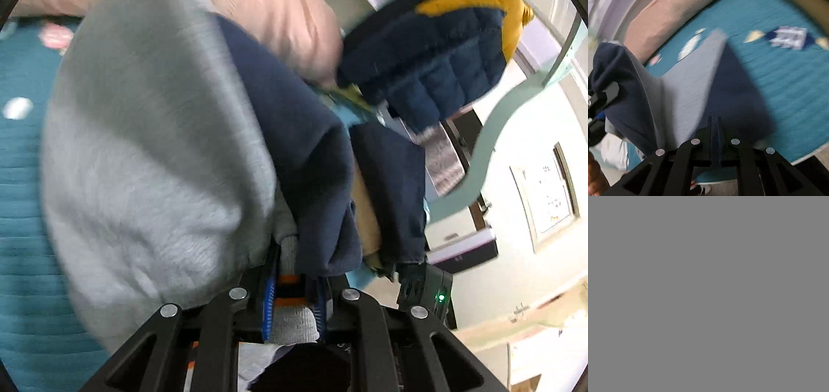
Find the real distance, not the image one, between the pink pillow @ (675, 9) and the sweatshirt @ (682, 86). 14.5 inches.
Tell me if the pink pillow @ (675, 9) is nearer to the camera than 10 inches. No.
what's the real distance pixel (657, 11) to the teal quilted bed cover @ (794, 86) 22.8 inches.
Looking at this photo, would you say pixel (657, 11) is nearer to the camera than the teal quilted bed cover @ (794, 86)? No.
Kindly provide the distance between pixel (741, 21) and pixel (758, 89). 8.0 inches.
Which is more close to camera, pixel (758, 89) or the sweatshirt @ (682, 86)? Pixel (758, 89).
What is the distance between the camera and pixel (804, 47)? 4.8 inches.
Distance of pixel (741, 21) from the lens? 9.5 inches.
